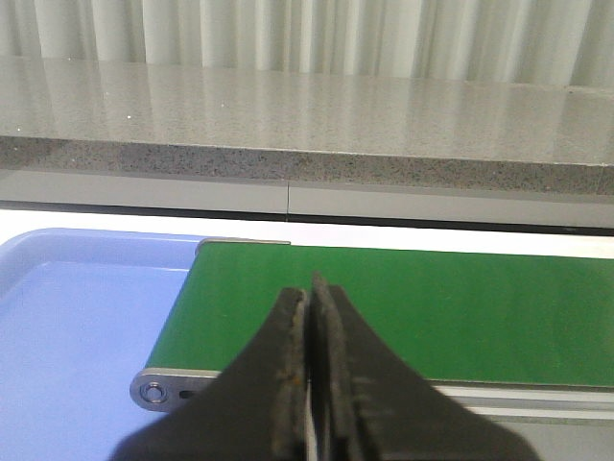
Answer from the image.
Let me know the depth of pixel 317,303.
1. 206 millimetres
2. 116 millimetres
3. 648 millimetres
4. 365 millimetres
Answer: 2
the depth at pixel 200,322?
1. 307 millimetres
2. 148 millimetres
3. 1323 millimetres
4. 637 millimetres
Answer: 1
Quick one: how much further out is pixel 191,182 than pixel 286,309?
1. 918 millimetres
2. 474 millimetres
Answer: 2
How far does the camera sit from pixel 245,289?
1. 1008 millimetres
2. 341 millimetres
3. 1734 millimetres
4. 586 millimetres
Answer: 2
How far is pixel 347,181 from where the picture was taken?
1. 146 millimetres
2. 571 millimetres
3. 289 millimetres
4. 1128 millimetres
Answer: 2
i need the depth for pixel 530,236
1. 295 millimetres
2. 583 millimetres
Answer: 2
